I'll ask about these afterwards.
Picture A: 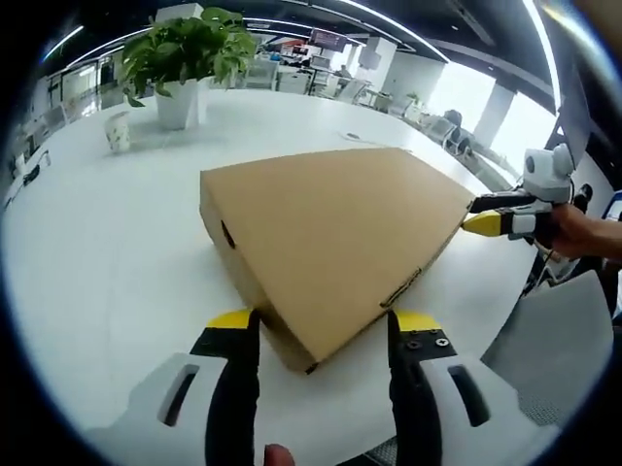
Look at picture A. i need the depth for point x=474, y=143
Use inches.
144.5 inches
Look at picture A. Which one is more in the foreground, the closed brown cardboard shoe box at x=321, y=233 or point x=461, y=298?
The closed brown cardboard shoe box at x=321, y=233
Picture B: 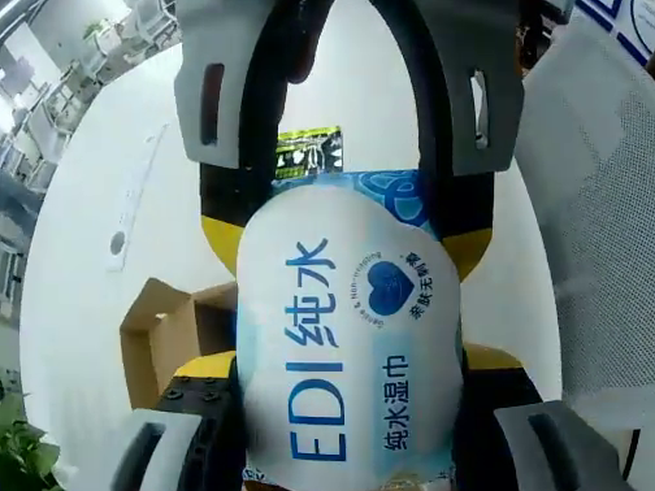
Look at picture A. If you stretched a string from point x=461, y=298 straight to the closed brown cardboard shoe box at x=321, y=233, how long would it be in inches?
10.0 inches
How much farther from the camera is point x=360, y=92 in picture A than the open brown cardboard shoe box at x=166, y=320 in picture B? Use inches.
84.3 inches
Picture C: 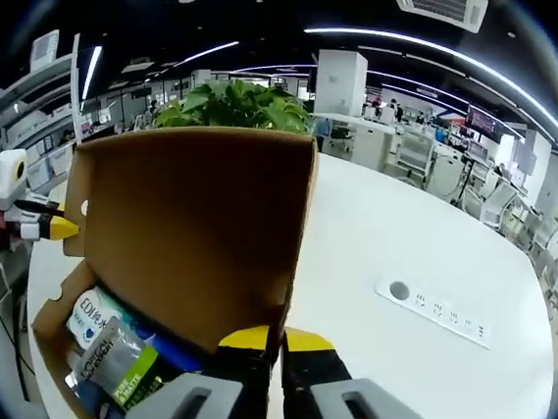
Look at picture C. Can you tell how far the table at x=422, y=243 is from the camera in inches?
16.1 inches
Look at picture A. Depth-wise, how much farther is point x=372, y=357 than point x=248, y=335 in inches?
3.0 inches
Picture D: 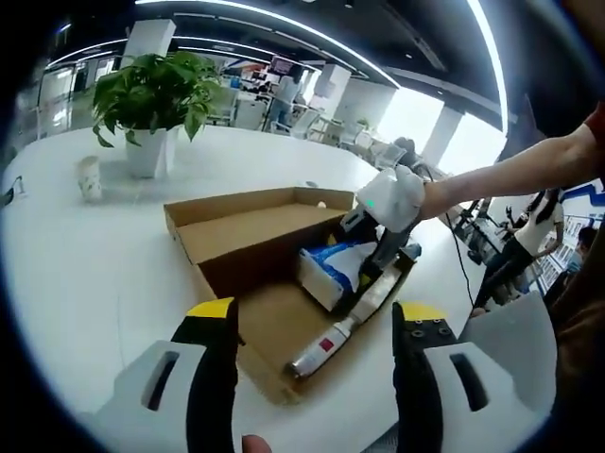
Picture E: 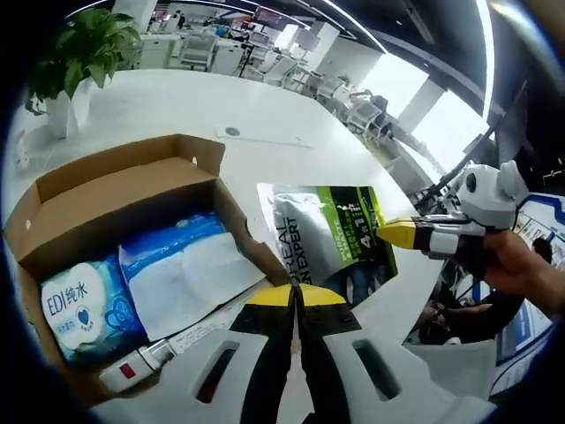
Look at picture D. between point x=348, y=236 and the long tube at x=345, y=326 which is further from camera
Point x=348, y=236
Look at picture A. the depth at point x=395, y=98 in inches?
134.2 inches
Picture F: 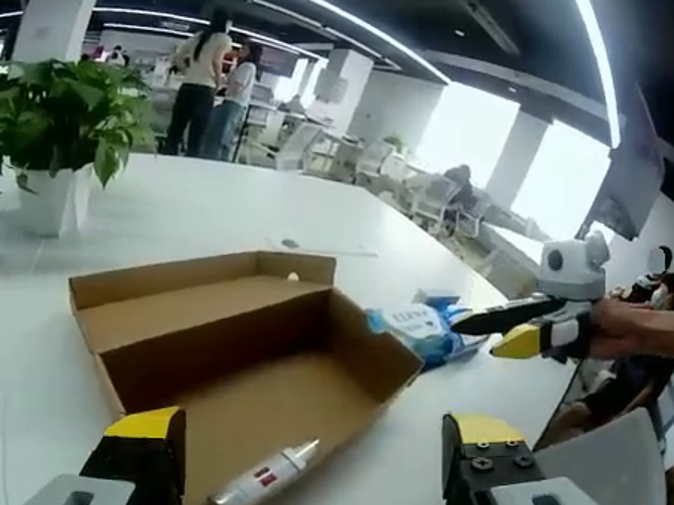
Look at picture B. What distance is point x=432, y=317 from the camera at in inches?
3.2 inches
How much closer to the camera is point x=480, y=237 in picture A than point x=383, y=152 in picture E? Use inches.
145.6 inches
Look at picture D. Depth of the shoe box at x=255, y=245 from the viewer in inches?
8.8 inches
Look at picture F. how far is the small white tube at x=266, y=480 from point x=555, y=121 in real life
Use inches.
234.3 inches
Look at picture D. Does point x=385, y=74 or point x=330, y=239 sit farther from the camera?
Point x=385, y=74
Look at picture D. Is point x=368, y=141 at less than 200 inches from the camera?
Yes
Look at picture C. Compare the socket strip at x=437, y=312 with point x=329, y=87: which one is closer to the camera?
The socket strip at x=437, y=312
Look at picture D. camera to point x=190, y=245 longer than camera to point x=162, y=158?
No
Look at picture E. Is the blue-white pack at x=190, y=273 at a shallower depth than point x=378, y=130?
Yes
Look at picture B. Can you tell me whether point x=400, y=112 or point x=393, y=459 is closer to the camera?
Point x=393, y=459
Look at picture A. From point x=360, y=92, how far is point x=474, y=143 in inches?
137.0 inches
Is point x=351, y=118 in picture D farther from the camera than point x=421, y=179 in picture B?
Yes
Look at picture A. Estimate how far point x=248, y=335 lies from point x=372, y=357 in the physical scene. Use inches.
5.3 inches
